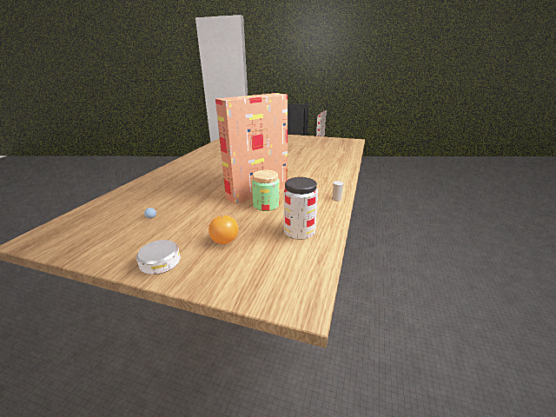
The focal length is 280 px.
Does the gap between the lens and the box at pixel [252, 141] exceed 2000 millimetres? No
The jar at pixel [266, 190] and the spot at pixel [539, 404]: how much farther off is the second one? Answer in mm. 232
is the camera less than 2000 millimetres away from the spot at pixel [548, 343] Yes
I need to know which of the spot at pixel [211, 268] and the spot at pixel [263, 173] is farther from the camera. spot at pixel [263, 173]
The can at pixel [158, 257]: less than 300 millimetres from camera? No
